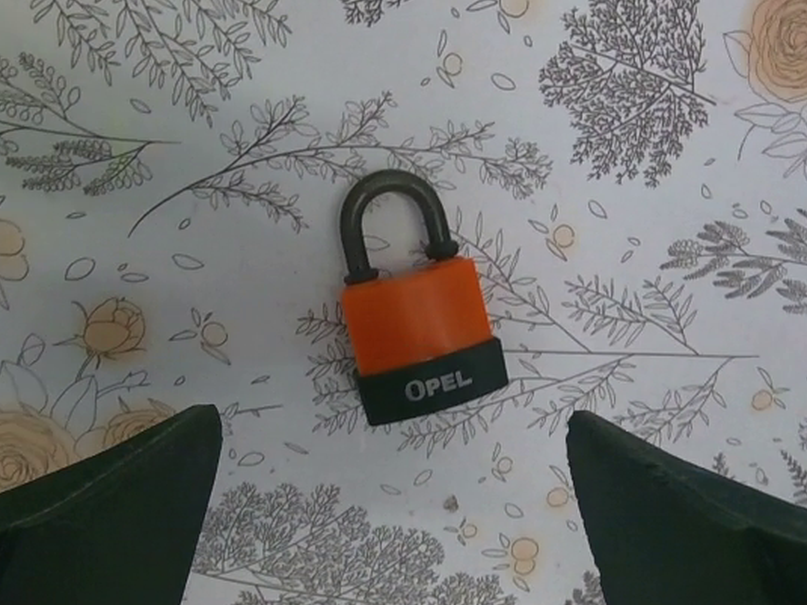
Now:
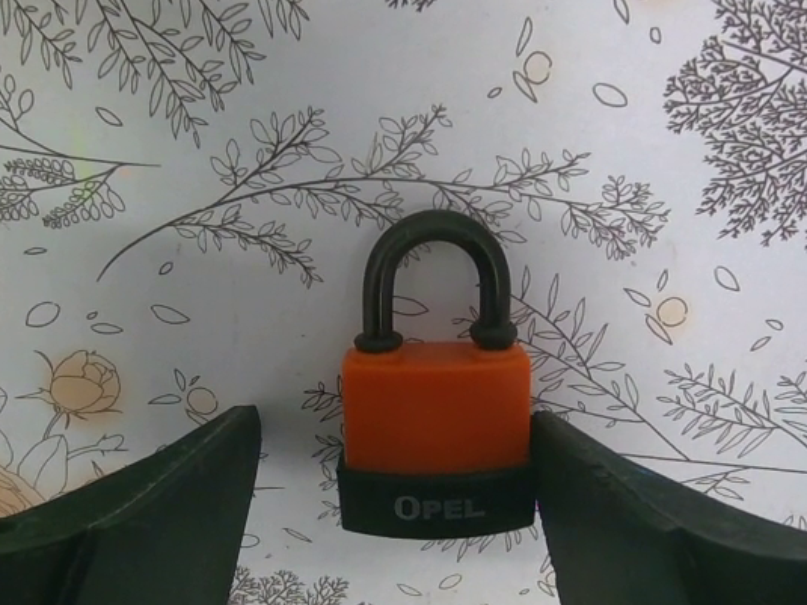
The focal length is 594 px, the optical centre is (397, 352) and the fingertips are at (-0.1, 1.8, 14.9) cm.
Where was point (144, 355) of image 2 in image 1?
[165, 298]
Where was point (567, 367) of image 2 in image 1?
[495, 284]
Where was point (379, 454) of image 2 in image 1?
[384, 355]
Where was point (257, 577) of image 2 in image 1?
[262, 492]
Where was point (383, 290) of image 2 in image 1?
[357, 227]
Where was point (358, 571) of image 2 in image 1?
[347, 476]
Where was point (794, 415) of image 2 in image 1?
[658, 310]
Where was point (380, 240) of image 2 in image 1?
[350, 193]
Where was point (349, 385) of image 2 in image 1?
[347, 305]
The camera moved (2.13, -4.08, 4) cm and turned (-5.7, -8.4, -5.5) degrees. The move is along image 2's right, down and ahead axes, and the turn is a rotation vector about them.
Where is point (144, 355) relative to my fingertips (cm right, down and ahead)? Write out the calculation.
In image 1: (165, 298)
Lens distortion: small
With the camera's turn undone = (165, 298) rotated by (5.7, 8.4, 5.5) degrees = (267, 224)
Disparity in y = 224 − 355 = -131 px
Pixels from centre = 224 − 352 = -128 px
Depth = (focal length × move down − pixels from centre × move ahead) ÷ disparity = (594 × (-4.08) − (-128) × 4) ÷ (-131) = (-2423.52 − (-512)) ÷ (-131) = -1911.52 ÷ (-131) = 14.6 cm
Right of the camera = (x − centre x) × depth ÷ focal length = (144 − 397) × 14.6 ÷ 594 = -6.2 cm
Down from the camera = (y − centre y) × depth ÷ focal length = (355 − 352) × 14.6 ÷ 594 = 0.1 cm
From the fingertips = (right, down, depth) − fingertips = (-6.2, 0.1, 14.6) − (-0.1, 1.8, 14.9) = (-6.1, -1.7, -0.3) cm
Between the fingers? no
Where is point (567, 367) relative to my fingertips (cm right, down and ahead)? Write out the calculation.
In image 1: (495, 284)
Lens distortion: small
With the camera's turn undone = (495, 284) rotated by (5.7, 8.4, 5.5) degrees = (599, 234)
Disparity in y = 234 − 367 = -133 px
Pixels from centre = 234 − 352 = -118 px
Depth = (focal length × move down − pixels from centre × move ahead) ÷ disparity = (594 × (-4.08) − (-118) × 4) ÷ (-133) = (-2423.52 − (-472)) ÷ (-133) = -1951.52 ÷ (-133) = 14.7 cm
Right of the camera = (x − centre x) × depth ÷ focal length = (567 − 397) × 14.7 ÷ 594 = 4.2 cm
Down from the camera = (y − centre y) × depth ÷ focal length = (367 − 352) × 14.7 ÷ 594 = 0.4 cm
From the fingertips = (right, down, depth) − fingertips = (4.2, 0.4, 14.7) − (-0.1, 1.8, 14.9) = (4.3, -1.4, -0.2) cm
Between the fingers? maybe
